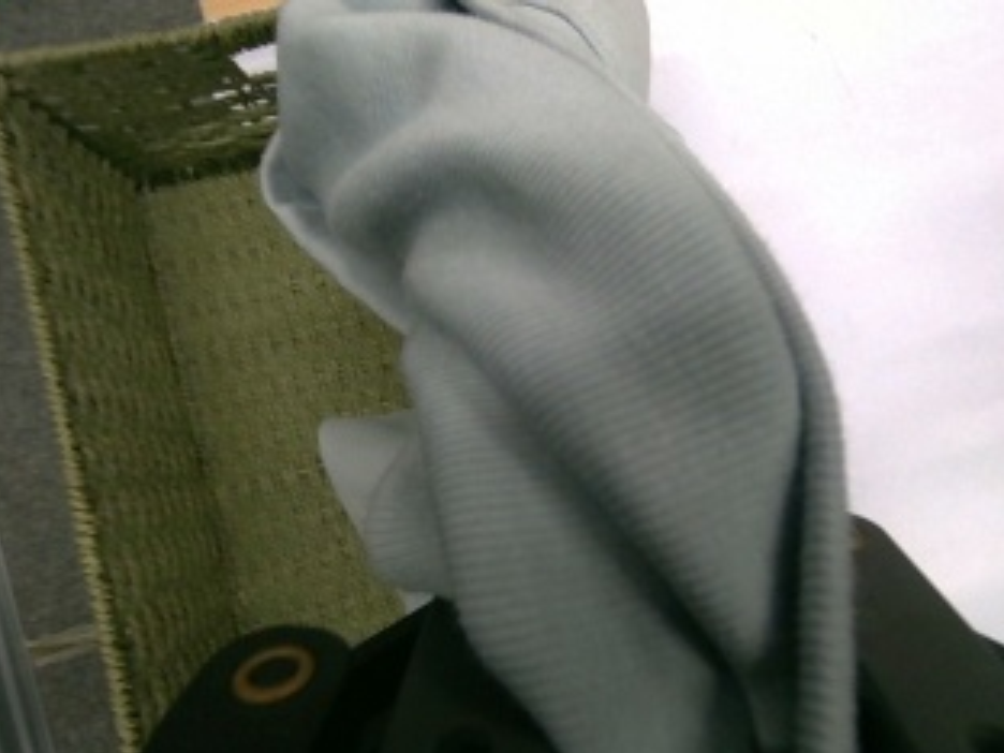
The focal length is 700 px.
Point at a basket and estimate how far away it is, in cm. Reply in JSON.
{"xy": [210, 345], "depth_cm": 38.3}
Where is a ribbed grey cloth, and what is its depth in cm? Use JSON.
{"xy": [596, 490], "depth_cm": 6.5}
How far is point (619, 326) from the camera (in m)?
0.066
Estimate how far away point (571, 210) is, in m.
0.068
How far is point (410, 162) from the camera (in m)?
0.077
